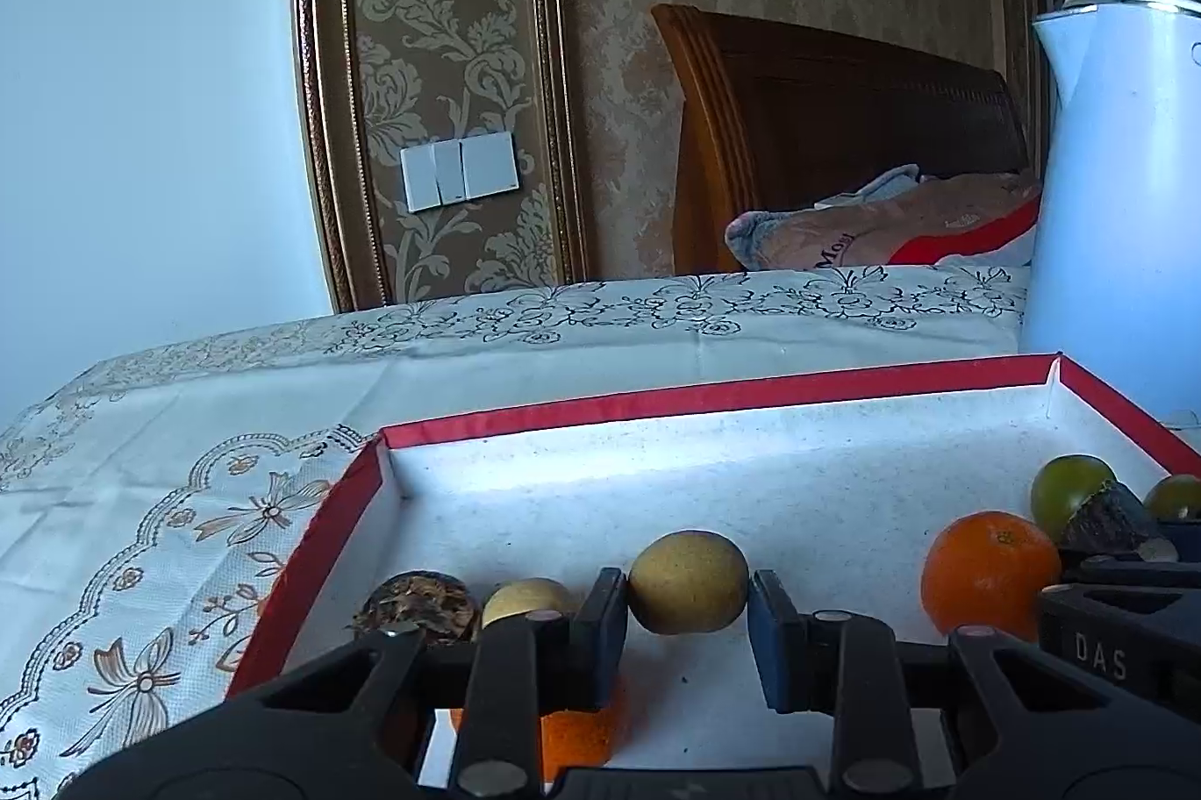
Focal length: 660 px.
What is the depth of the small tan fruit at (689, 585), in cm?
15.7
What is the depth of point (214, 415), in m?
0.373
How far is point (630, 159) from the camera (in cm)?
111.0
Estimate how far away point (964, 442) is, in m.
0.280
